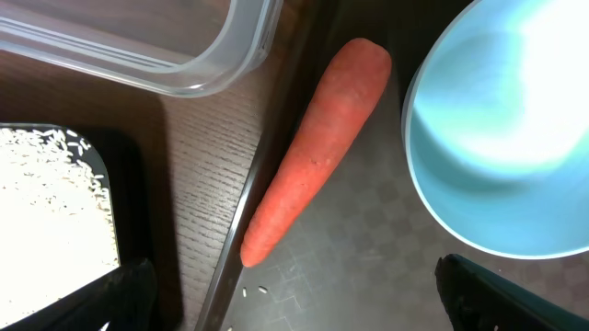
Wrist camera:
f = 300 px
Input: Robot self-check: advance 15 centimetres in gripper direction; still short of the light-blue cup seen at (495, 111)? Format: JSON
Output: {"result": false}
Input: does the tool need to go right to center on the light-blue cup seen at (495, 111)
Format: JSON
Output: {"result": true}
